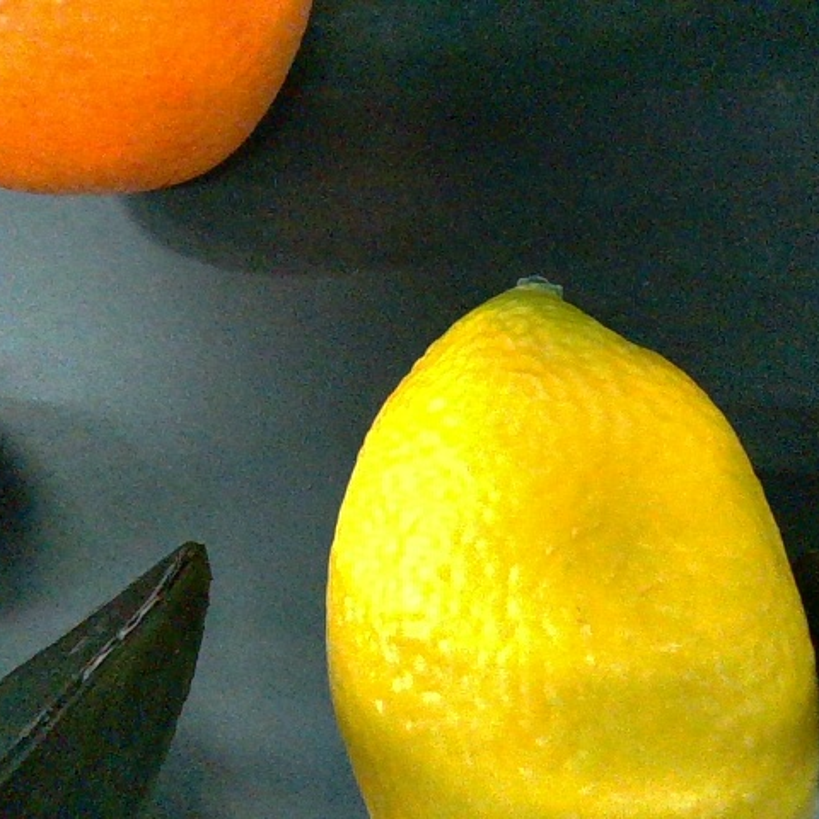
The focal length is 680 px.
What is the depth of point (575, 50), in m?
0.138
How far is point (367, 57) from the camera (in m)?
0.147
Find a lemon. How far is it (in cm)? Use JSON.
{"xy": [569, 565], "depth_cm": 6.9}
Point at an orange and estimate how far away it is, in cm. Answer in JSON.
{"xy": [84, 87], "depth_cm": 9.3}
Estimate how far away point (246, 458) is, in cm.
14.5
